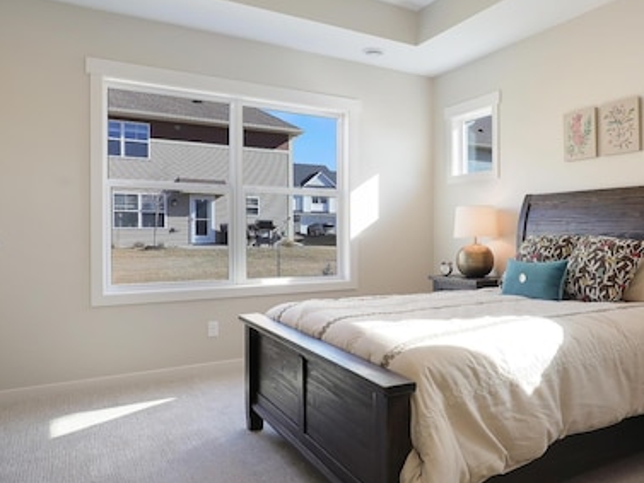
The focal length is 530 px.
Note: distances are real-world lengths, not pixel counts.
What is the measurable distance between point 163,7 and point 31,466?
3006mm

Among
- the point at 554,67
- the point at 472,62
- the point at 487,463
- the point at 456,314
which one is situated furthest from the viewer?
the point at 472,62

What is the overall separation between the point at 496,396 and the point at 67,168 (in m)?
3.44

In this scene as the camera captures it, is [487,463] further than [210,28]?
No

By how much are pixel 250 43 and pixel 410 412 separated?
12.2 ft

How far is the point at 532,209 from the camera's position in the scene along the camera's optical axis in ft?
13.3

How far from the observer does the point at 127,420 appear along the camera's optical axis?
3.40 m

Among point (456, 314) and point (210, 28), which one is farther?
point (210, 28)

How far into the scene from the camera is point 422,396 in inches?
67.6

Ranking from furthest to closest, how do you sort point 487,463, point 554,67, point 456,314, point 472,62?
point 472,62, point 554,67, point 456,314, point 487,463

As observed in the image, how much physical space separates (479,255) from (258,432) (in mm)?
2317

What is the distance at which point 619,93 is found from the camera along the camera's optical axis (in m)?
3.44

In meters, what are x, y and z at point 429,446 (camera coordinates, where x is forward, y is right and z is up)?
(1.67, 0.35, -0.65)

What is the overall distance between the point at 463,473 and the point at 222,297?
3.09 m

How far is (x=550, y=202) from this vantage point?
12.8ft

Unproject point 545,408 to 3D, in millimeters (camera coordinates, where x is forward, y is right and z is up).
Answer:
(1916, 850, -636)

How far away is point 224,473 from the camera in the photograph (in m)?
2.60

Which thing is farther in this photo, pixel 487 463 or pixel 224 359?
pixel 224 359

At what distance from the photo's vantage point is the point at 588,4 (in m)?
3.52

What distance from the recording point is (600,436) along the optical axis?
2161mm

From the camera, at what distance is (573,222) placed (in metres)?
3.66

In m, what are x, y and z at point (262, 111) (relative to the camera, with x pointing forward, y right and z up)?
(4.79, -0.49, 1.13)

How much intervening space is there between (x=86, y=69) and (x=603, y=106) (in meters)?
3.70
